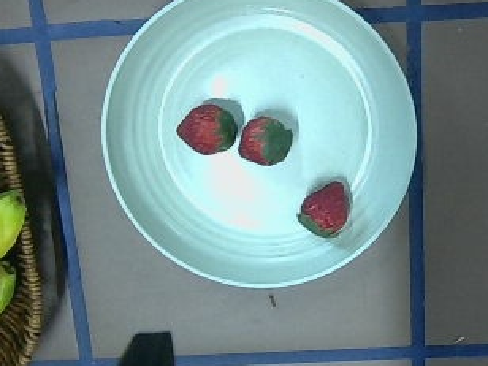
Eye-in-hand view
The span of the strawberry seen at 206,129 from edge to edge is 3.2 cm.
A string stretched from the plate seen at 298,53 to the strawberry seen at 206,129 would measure 7.5 cm.
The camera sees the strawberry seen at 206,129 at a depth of 45.3 cm.
